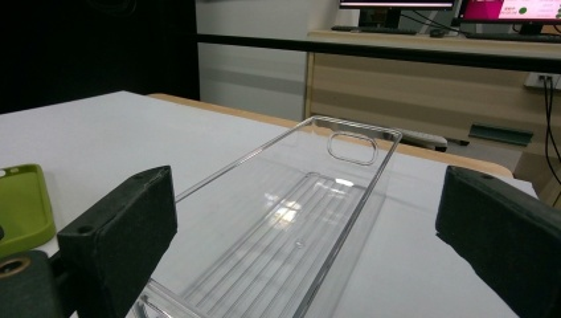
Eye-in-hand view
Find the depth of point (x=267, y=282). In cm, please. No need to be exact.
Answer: 20
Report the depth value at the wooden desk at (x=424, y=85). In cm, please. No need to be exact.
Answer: 130
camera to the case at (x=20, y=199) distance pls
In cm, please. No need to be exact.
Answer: 29
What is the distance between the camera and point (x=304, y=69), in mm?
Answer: 1539
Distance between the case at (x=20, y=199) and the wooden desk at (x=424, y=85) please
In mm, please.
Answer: 1415
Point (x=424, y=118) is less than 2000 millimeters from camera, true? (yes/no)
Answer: yes
